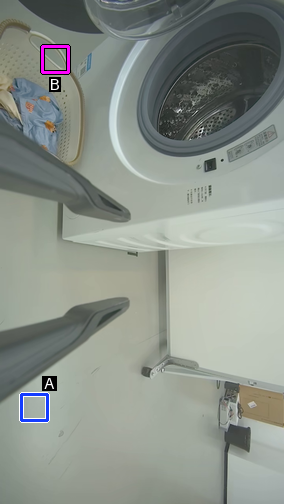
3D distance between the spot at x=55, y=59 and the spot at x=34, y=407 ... 0.88 meters
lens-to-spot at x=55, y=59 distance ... 0.46 meters
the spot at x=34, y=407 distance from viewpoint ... 0.49 meters
